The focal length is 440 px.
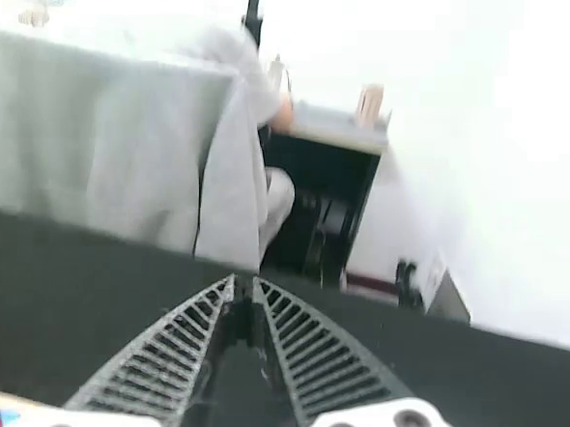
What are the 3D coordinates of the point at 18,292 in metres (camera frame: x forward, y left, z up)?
(0.444, 0.271, -0.080)

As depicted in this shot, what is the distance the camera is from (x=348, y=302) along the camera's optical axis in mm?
518

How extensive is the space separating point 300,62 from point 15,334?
5.501ft

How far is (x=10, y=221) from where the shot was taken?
0.558m

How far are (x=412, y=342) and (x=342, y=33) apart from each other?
158.8 centimetres

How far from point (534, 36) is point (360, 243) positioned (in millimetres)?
1029

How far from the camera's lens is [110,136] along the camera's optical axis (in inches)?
27.94

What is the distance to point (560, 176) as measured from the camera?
4.176 ft

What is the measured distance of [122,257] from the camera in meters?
0.528

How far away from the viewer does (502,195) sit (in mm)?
1539

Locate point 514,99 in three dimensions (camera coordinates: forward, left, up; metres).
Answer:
(1.566, -0.806, 0.399)

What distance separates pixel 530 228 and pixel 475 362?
3.445 feet

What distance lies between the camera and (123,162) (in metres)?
0.727

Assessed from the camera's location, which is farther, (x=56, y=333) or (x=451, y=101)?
(x=451, y=101)

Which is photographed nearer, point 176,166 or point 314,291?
point 314,291

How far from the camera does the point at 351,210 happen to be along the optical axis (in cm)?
184.6

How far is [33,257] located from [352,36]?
1611 mm

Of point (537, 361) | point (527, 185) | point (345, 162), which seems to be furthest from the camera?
point (345, 162)

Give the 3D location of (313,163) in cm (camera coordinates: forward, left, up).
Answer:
(177.6, -11.5, 20.2)

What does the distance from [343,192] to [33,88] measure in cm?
130.4

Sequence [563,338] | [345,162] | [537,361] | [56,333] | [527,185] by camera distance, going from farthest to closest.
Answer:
[345,162] > [527,185] > [563,338] > [537,361] > [56,333]

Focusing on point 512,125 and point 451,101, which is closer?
point 512,125

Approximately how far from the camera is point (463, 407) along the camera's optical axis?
16.02 inches
